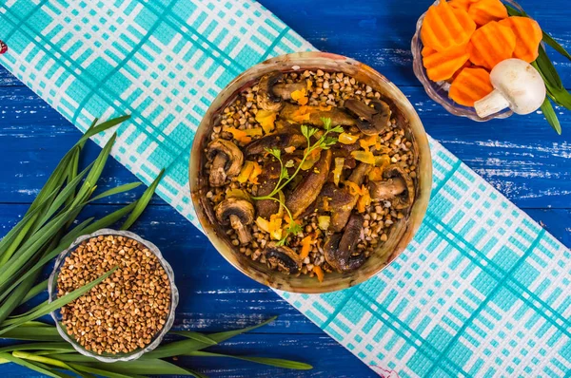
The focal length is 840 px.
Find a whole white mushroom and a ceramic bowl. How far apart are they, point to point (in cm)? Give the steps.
Whole white mushroom: at (513, 89), depth ≈ 65.1 cm
Ceramic bowl: at (380, 252), depth ≈ 65.5 cm
Gap across the image ≈ 16.2 cm
Depth gap = 65.5 - 65.1 = 0.4 cm
Straight-line distance = √(gap across the image² + depth gap²) = √(16.2² + 0.4²) = 16.2 cm
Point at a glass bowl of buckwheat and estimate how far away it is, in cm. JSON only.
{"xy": [114, 298], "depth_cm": 69.5}
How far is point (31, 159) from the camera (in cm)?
73.9
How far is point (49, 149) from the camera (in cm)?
73.8
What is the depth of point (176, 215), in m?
0.727
